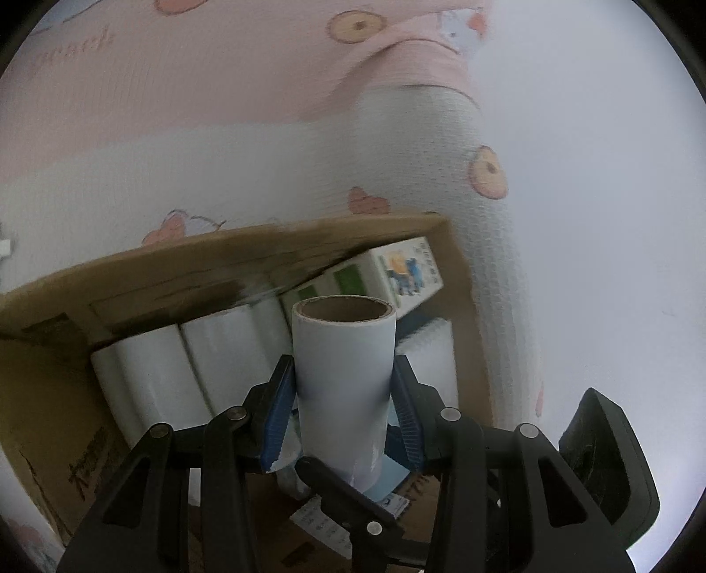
Prompt: Which one is less deep in the scene, the spot at pixel (289, 131) or the spot at pixel (533, 340)?
Response: the spot at pixel (533, 340)

Prompt: distance from camera to the spot at pixel (170, 217)?
Response: 21.7 centimeters

Prompt: How far are the spot at pixel (289, 131) and the spot at pixel (170, 217) from each other?
Response: 19.0 centimeters

Prompt: Is distance camera to the spot at pixel (515, 189) smaller than 20 centimeters?
Response: no

Prompt: Report the depth value at the spot at pixel (478, 115).
Response: 21.9 centimeters

Prompt: depth from camera for the spot at pixel (398, 157)
Response: 26.8 centimeters

Prompt: distance camera the spot at pixel (403, 202)
Response: 27.8 centimeters

